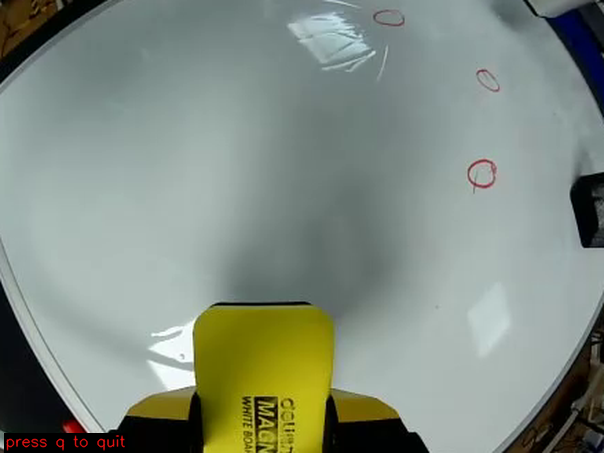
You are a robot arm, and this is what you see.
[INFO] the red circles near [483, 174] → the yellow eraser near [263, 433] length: 22.9 centimetres.
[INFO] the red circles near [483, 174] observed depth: 19.8 centimetres.
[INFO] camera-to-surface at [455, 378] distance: 17.7 centimetres.
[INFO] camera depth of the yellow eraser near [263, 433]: 8.0 centimetres.
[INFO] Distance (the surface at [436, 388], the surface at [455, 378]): 1.9 centimetres.
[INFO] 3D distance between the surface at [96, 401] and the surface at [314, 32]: 31.0 centimetres.
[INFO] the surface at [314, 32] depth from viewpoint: 18.8 centimetres.
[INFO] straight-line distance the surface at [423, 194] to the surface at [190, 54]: 18.7 centimetres.
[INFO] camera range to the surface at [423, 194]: 18.5 centimetres.
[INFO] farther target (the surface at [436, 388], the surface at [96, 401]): The surface at [436, 388].
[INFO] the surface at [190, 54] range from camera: 17.0 centimetres.
